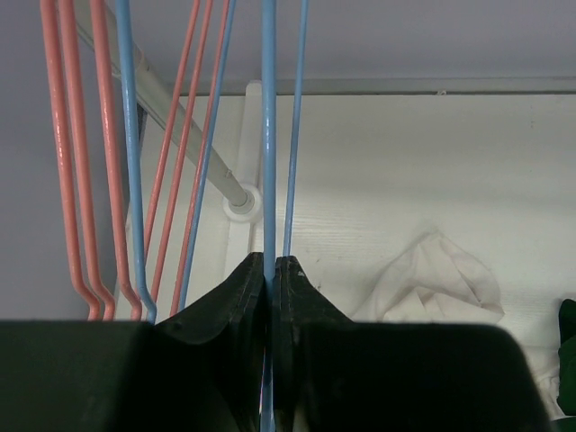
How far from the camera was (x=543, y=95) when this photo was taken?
48.9 cm

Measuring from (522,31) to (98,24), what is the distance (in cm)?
51.1

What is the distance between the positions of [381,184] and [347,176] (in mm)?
48

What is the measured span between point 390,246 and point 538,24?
1.043 ft

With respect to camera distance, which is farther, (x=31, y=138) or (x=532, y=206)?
(x=532, y=206)

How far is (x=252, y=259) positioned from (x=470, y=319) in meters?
0.385

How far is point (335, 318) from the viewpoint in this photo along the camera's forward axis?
0.260ft

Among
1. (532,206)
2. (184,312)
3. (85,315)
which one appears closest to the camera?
(184,312)

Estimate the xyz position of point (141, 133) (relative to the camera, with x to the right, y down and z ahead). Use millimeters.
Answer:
(-235, -144, 576)

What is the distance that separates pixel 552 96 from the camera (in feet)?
1.596

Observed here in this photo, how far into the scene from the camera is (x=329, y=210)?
0.498 metres

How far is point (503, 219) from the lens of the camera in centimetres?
46.1

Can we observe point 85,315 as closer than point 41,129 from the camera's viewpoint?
No

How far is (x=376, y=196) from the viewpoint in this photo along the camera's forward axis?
492 millimetres

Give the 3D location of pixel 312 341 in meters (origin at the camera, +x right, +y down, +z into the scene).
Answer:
(0.003, 0.013, 0.038)

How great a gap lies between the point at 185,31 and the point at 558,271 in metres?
0.577

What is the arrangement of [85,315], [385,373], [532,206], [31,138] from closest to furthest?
[385,373] < [31,138] < [532,206] < [85,315]

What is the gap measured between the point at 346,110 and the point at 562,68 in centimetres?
30.0

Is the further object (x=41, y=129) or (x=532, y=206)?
(x=532, y=206)

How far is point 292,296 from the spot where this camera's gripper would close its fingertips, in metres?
0.056

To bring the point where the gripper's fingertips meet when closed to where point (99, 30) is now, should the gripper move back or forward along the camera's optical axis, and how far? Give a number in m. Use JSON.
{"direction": "back", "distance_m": 0.054}

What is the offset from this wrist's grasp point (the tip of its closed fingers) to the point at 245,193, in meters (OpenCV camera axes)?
(-0.045, -0.052, 0.308)

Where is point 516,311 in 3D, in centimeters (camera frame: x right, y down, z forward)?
(28.9, 11.3, 43.4)

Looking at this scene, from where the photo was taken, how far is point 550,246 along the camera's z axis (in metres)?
0.445

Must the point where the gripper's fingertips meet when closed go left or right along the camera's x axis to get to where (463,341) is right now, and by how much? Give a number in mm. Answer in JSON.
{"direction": "right", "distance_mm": 22}

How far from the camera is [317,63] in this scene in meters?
0.515

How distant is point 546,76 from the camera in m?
0.497
